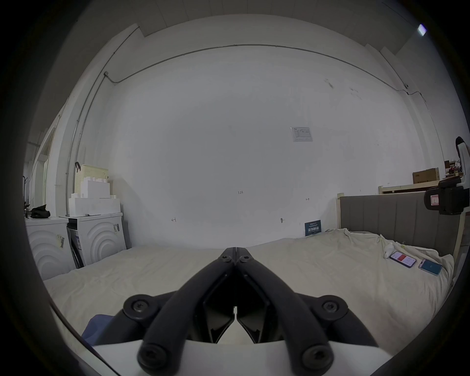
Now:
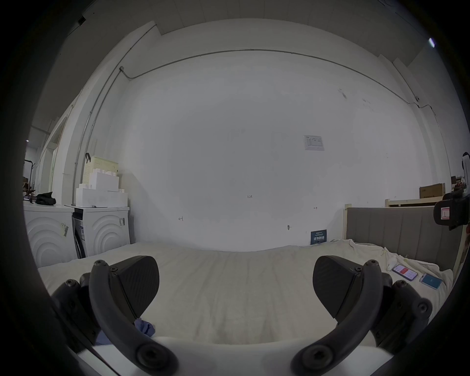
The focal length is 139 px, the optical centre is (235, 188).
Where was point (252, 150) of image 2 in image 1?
[240, 145]
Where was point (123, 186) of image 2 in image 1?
[114, 192]
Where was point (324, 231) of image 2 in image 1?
[319, 222]
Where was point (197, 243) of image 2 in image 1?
[192, 243]
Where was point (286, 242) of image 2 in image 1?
[280, 235]
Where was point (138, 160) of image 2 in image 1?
[127, 165]
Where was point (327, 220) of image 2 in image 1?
[320, 210]
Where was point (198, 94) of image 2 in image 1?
[182, 93]
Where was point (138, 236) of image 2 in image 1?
[133, 240]
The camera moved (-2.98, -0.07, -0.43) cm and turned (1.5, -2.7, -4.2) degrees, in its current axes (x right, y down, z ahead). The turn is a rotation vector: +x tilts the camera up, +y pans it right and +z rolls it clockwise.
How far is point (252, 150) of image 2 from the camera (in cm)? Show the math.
Match in image 1: (240, 145)
Lens distortion: small
Corrected for the turn = (240, 145) rotated by (-1.5, 2.7, 4.2) degrees = (249, 150)
Shift in x = 249 - 252 = -3 px, too small to triangulate
Depth by eye ≈ 123.3 cm
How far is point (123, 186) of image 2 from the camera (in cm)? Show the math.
Match in image 1: (114, 192)
Lens distortion: too large to triangulate
Depth by eye ≈ 131.8 cm
